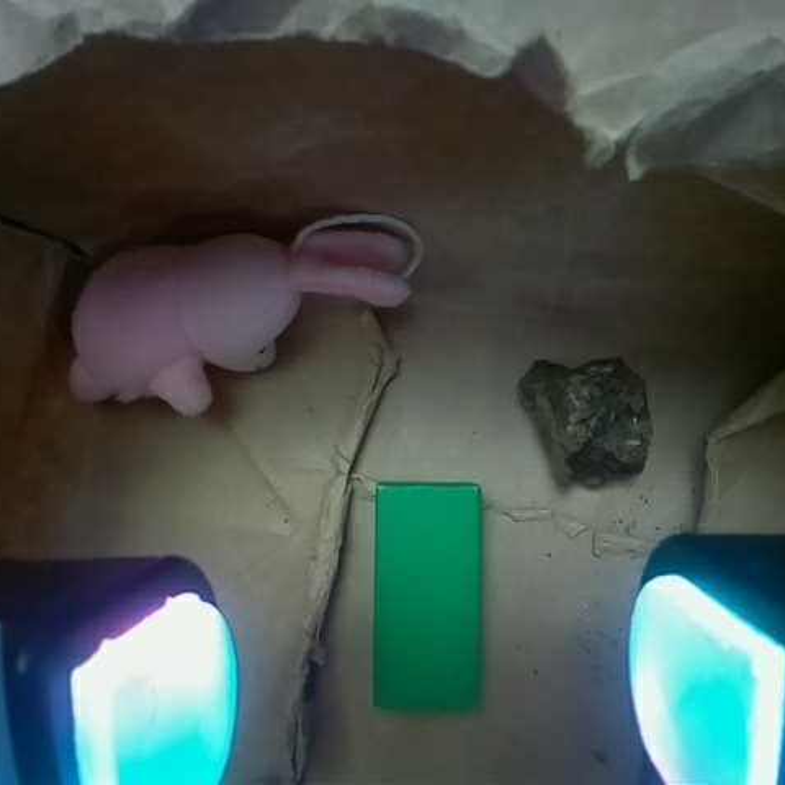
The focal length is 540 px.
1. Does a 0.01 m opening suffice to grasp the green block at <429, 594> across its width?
No.
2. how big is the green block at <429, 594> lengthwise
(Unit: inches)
2.6 in.
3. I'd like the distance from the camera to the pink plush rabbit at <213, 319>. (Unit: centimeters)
14.3 cm.
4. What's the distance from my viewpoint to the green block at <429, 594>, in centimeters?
15.6 cm.
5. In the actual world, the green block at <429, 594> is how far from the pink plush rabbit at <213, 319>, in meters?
0.098 m.
